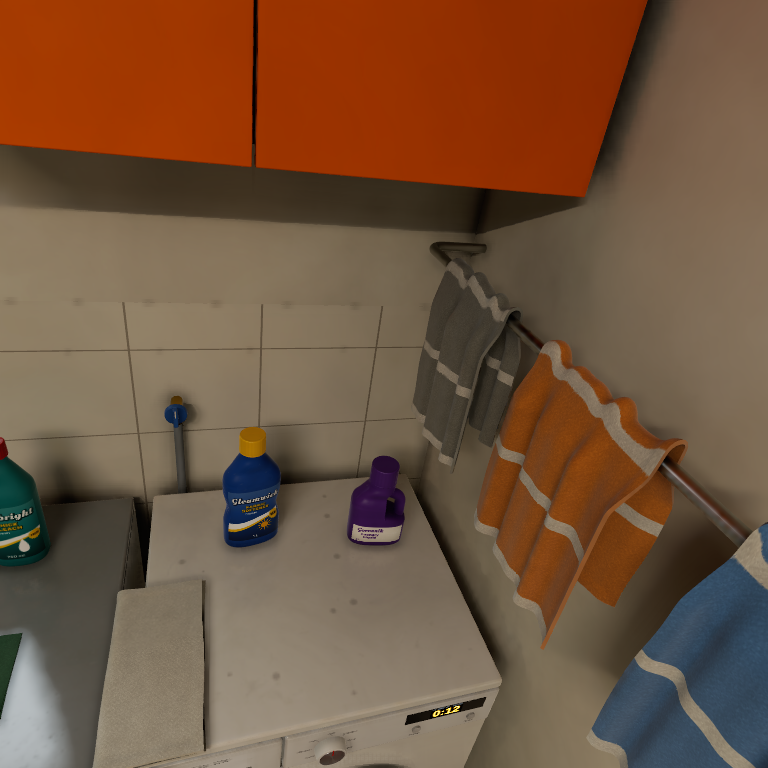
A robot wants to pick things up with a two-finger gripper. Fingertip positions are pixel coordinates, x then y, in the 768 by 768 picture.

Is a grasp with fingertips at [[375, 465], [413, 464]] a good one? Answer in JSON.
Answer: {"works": false, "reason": "slips"}

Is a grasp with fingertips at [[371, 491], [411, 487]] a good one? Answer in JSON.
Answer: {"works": false, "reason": "slips"}

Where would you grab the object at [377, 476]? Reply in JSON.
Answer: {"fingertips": [[361, 475], [405, 482]]}

